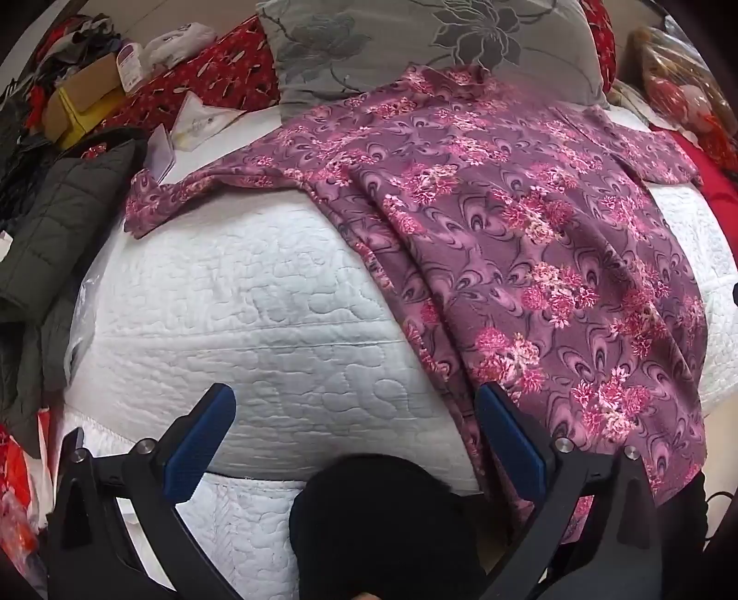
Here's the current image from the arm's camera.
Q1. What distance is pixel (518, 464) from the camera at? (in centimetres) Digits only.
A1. 6.7

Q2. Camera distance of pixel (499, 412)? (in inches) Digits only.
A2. 3.3

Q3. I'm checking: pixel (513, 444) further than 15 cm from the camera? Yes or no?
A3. no

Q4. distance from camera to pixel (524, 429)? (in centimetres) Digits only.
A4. 7.1

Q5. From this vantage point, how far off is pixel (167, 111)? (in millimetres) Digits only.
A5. 382

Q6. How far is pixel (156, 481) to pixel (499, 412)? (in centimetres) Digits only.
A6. 10.6

